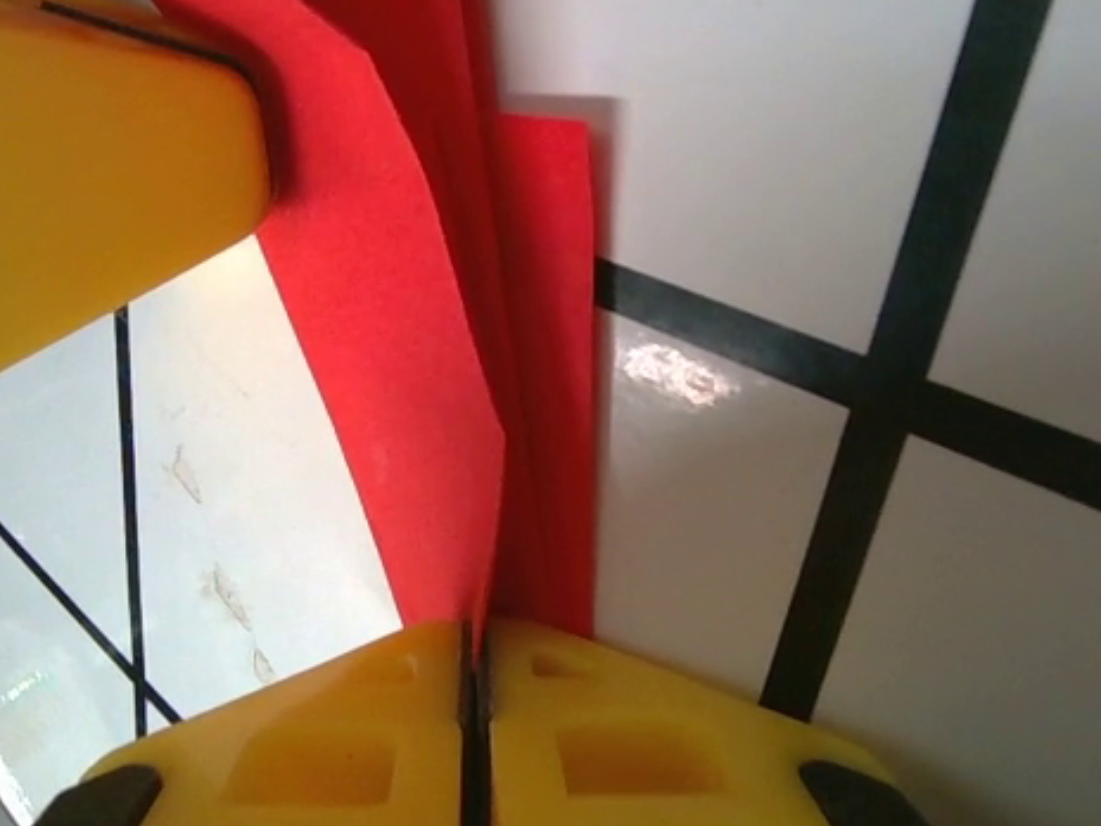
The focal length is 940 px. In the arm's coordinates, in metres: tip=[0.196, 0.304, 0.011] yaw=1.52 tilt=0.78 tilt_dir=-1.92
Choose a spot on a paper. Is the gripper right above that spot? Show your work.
Paper: pixel (414, 217)
Where the gripper would land: (497, 654)
Error right in the picture ≈ -0.001 m
Error up in the picture ≈ 0.046 m
Picture right, in the arm's axes = (cos(yaw), sin(yaw)) = (cos(1.52), sin(1.52)) = (0.051, 0.999)
Picture up, in the arm's axes = (-sin(yaw), cos(yaw)) = (-0.999, 0.051)
Move = error right × picture right + error up × picture up = -0.001 × (0.051, 0.999) + 0.046 × (-0.999, 0.051) = (-0.046, 0.001) m
Target = tip + move = (0.196, 0.304) + (-0.046, 0.001) = (0.150, 0.305) m
Distance to move = √((-0.046)² + 0.001²) = 0.046 m
Lined up (within 0.02 m)? 0.046 ≥ 0.02, so no
